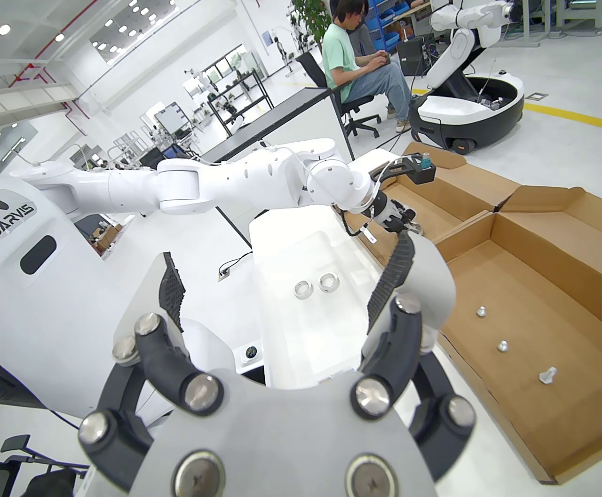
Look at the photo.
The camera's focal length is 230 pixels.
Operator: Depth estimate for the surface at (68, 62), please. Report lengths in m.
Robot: approx. 4.38 m
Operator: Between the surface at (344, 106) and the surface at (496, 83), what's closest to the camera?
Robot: the surface at (496, 83)
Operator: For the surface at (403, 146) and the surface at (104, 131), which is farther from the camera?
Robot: the surface at (104, 131)
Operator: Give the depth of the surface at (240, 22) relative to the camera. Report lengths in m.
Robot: approx. 4.55 m
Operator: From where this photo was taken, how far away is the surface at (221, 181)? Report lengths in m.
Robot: approx. 0.40 m
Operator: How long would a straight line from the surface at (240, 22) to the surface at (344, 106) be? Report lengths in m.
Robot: approx. 4.33 m
